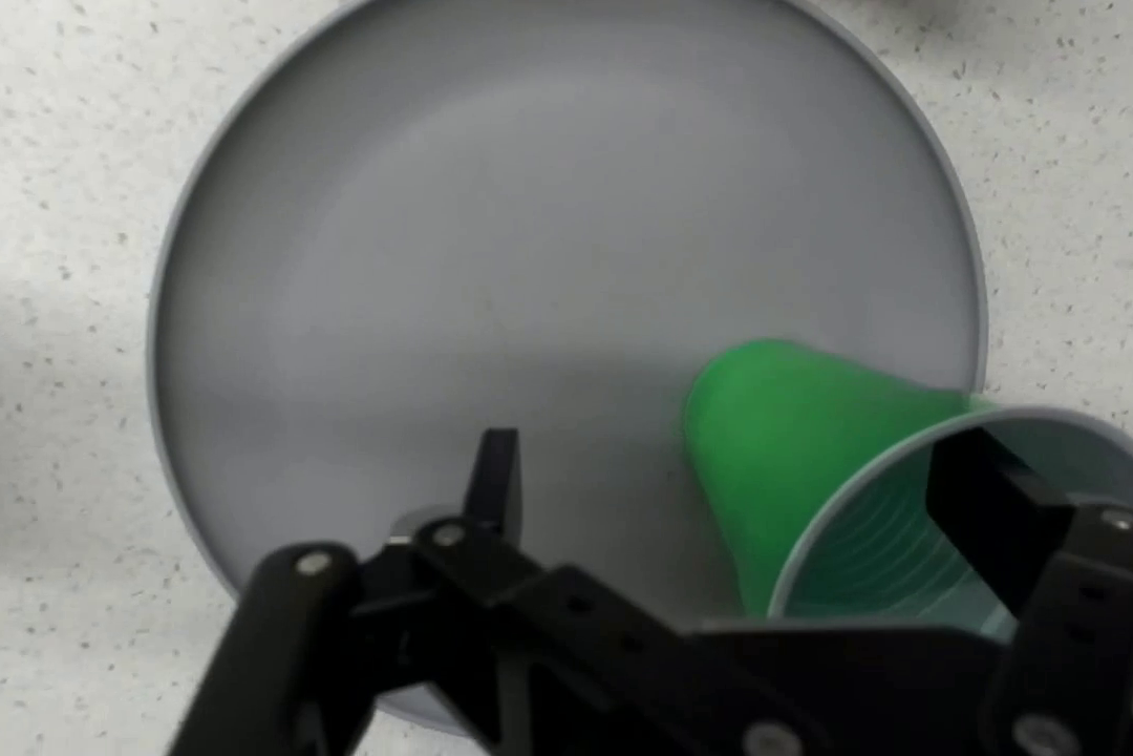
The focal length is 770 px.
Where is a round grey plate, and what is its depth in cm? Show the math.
Pixel: (535, 195)
Opposite edges: (153, 312), (983, 312)
Size in the image = 983 - 153 = 830 px
Actual size: about 27.3 cm
Depth = focal length * actual size / size in the image = 770 * 27.3 / 830 = 25.3 cm
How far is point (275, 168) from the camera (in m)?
0.229
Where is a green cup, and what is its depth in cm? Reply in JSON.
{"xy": [814, 432], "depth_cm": 18.0}
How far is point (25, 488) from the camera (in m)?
0.250
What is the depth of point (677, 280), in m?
0.255
